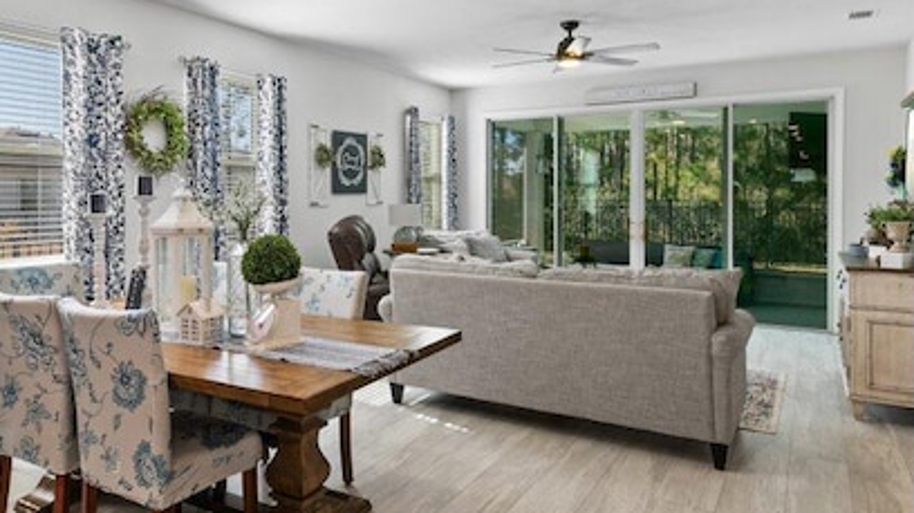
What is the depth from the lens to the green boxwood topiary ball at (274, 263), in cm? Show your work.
Opposite edges: (240, 262), (301, 262)
Real size parallel to the image plane ≈ 22.3 cm
Apparent size = 301 - 240 = 61 px
Focal length ≈ 680 px
Distance = focal length × real size / apparent size = 680 × 22.3 / 61 = 248.6 cm
